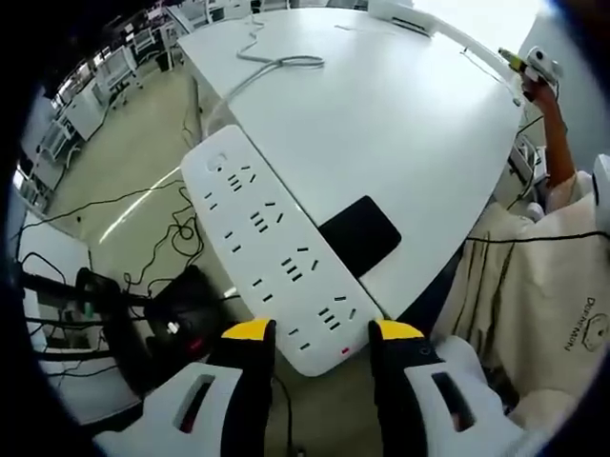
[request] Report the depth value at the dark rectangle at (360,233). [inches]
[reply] 6.2
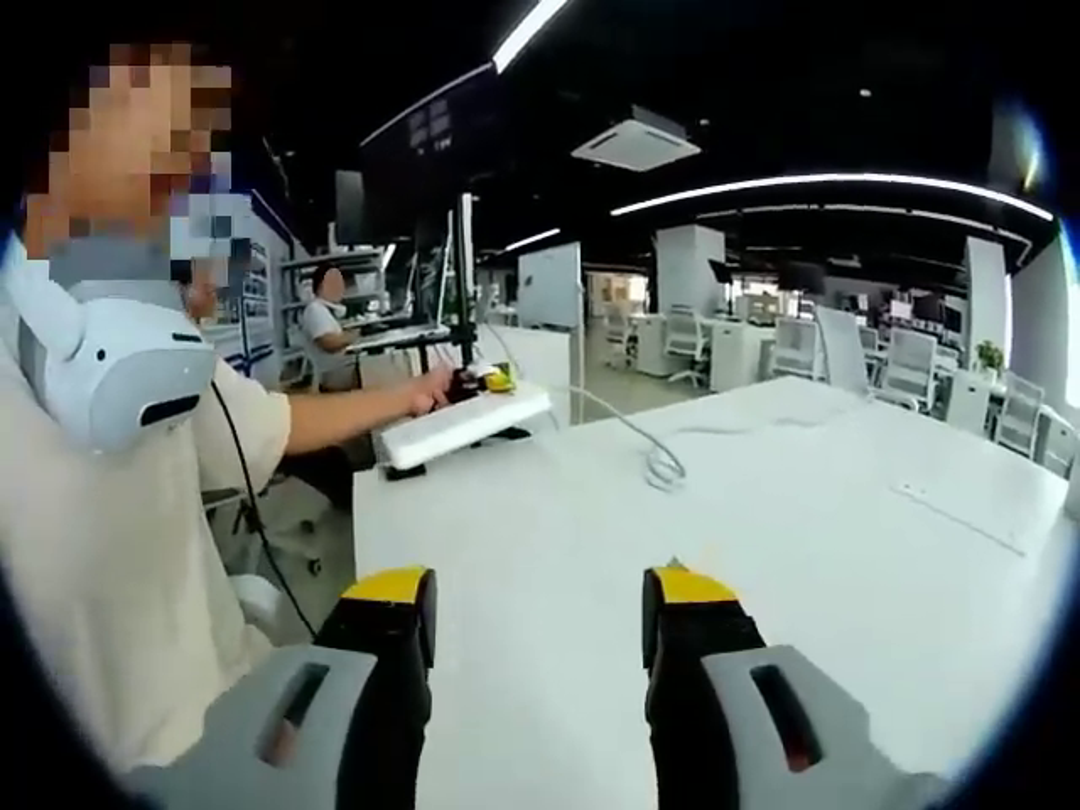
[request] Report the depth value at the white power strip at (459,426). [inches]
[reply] 17.4
